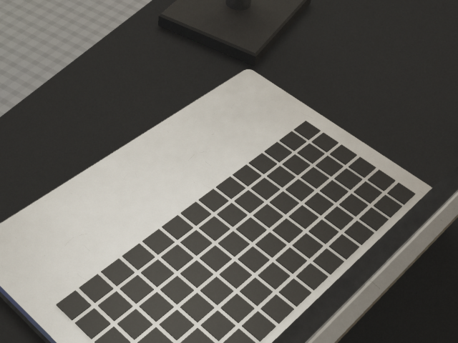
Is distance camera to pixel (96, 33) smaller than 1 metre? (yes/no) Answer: No
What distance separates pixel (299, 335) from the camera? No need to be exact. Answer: 0.34 metres
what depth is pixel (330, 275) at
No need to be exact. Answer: 0.52 metres
